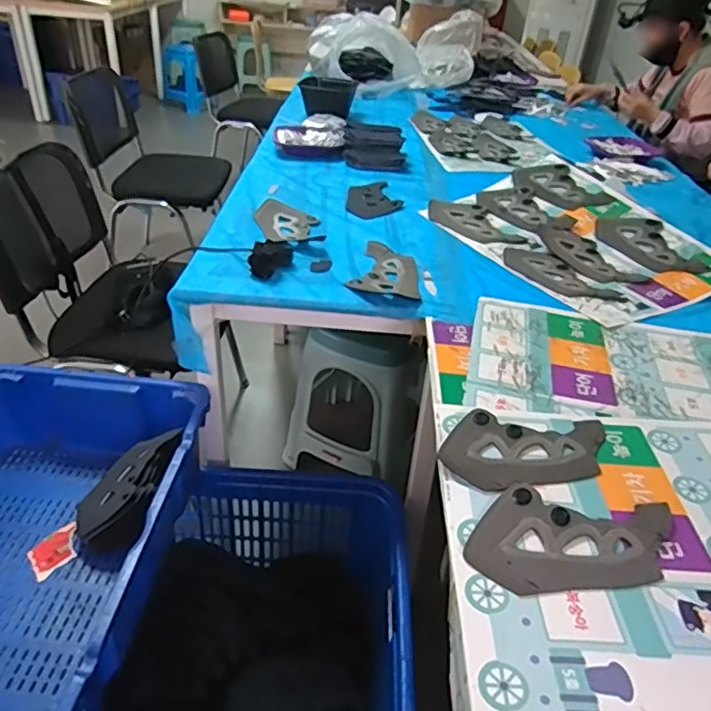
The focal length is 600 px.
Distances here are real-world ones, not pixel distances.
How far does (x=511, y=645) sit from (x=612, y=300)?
717 mm

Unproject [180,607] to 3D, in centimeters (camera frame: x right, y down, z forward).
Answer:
(-32.3, 46.4, 109.9)

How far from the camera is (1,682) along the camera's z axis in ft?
2.661

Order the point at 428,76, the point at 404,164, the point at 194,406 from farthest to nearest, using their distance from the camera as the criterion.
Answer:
the point at 428,76 > the point at 404,164 > the point at 194,406

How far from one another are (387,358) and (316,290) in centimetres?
48.1

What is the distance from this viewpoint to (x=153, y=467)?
1.014 meters

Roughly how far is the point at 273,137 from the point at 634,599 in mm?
1498

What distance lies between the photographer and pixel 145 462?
1039 millimetres

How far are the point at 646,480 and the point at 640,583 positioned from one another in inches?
5.96

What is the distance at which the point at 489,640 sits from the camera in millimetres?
517

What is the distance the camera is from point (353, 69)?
2500mm

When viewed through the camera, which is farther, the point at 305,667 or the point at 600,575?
the point at 305,667

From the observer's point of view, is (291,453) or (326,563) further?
(291,453)

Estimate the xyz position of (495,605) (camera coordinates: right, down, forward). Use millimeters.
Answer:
(129, 230, 549)

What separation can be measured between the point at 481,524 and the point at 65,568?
0.707 m

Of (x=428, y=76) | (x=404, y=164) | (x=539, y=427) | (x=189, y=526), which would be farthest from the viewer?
(x=428, y=76)

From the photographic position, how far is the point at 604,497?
2.185 ft

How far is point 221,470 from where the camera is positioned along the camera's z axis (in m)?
1.186

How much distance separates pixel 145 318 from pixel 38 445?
1.326 ft

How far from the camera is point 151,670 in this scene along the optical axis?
95.9 centimetres

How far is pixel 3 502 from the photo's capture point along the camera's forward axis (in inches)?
41.86

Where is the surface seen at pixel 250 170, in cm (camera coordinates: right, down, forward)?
(-26.4, -46.5, 149.6)

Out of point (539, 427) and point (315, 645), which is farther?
point (315, 645)
